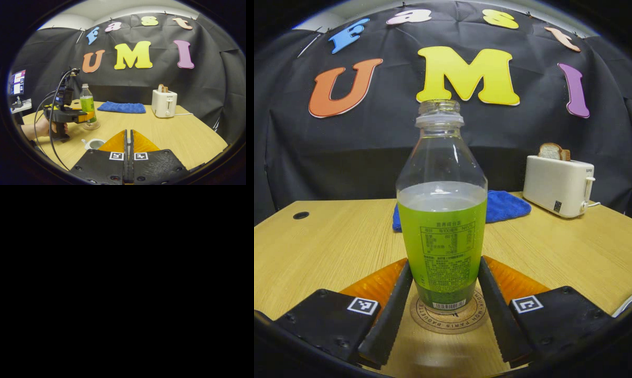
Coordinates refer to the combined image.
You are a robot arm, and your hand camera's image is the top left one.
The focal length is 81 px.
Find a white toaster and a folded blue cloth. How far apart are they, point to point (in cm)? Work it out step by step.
White toaster: pixel (164, 103), depth ≈ 42.5 cm
Folded blue cloth: pixel (121, 107), depth ≈ 60.7 cm
Difference in the image plane ≈ 26.0 cm
Depth difference = 60.7 - 42.5 = 18.2 cm
Straight-line distance = √(difference in the image plane² + depth difference²) = √(26.0² + 18.2²) = 31.7 cm
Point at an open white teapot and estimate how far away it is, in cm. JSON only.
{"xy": [93, 143], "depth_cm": 16.2}
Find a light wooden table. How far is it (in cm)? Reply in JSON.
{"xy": [170, 136], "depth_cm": 26.2}
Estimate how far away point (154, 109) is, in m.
0.529
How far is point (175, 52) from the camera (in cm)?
50.9
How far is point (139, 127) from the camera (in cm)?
35.5
